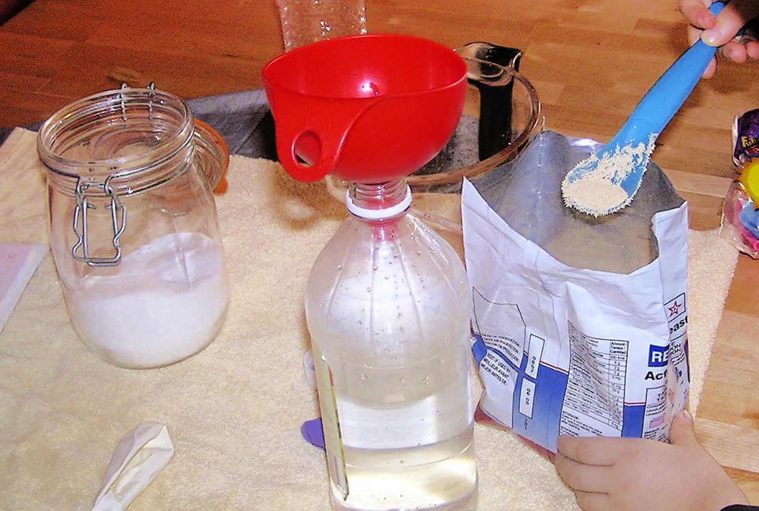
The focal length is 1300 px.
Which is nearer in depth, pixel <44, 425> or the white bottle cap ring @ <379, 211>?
the white bottle cap ring @ <379, 211>
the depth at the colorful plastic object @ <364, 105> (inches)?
26.6 in
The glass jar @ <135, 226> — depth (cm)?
101.5 cm
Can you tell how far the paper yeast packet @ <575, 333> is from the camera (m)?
0.854 m
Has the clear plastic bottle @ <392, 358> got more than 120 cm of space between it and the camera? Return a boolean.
false
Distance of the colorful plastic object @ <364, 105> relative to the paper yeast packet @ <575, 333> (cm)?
25.9 cm
